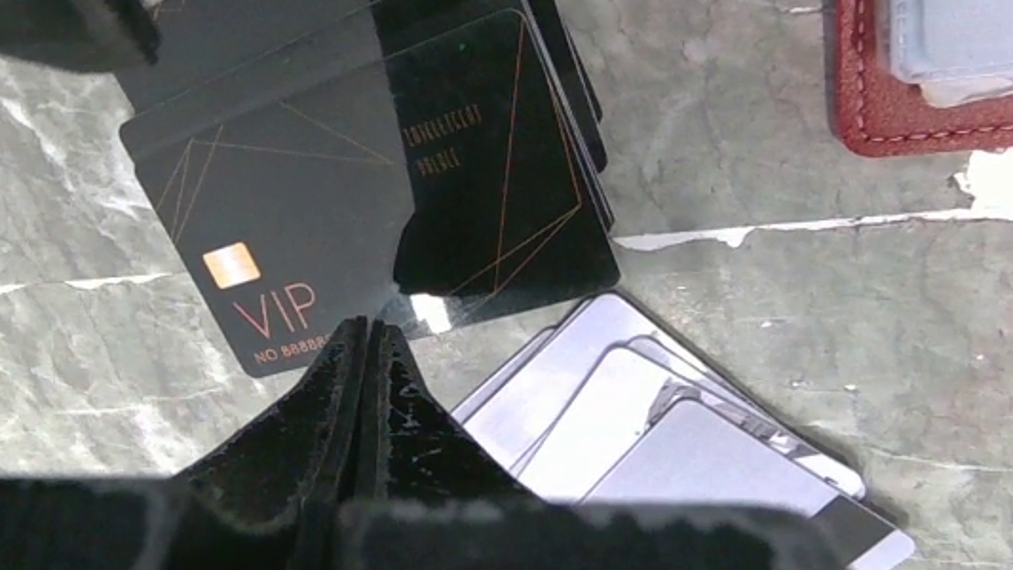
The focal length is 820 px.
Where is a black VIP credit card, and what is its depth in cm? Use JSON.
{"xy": [379, 200], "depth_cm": 15.5}
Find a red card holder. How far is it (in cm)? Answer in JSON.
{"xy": [888, 124], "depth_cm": 12.7}
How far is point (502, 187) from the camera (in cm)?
14.7
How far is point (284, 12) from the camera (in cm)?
14.7
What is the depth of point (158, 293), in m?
0.19
